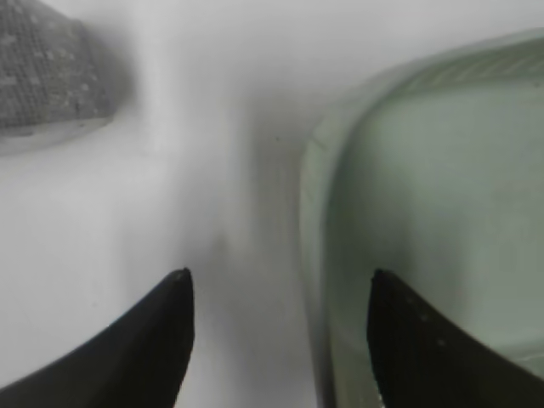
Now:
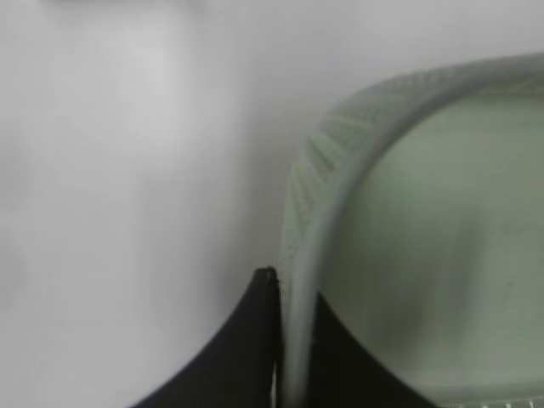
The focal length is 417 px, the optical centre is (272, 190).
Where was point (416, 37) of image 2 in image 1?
[414, 160]
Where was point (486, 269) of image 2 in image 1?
out of view
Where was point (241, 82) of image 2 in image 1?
[215, 222]
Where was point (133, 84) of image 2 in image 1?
[91, 236]
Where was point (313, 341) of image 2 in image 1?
on the gripper
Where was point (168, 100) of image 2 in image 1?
[132, 250]
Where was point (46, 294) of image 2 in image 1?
out of view
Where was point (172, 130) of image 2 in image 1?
[137, 281]
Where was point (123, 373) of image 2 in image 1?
out of view
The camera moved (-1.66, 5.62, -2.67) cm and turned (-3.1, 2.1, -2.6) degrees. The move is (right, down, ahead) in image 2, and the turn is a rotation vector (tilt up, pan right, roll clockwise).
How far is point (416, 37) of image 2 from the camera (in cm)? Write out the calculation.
Match in image 1: (414, 160)
Lens distortion: small
Corrected for the turn = (414, 160) rotated by (3.1, -2.1, 2.6) degrees = (400, 144)
Parallax in y = 144 − 37 = 107 px
Pixels from centre = 144 − 190 = -46 px
Depth = (focal length × move down − pixels from centre × move ahead) ÷ parallax = (417 × 5.62 − (-46) × (-2.67)) ÷ 107 = (2343.54 − 122.82) ÷ 107 = 2220.72 ÷ 107 = 20.8 cm
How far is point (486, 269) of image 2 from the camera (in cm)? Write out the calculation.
Match in image 1: out of view, so can't triangulate
Depth by eye ≈ 18.9 cm
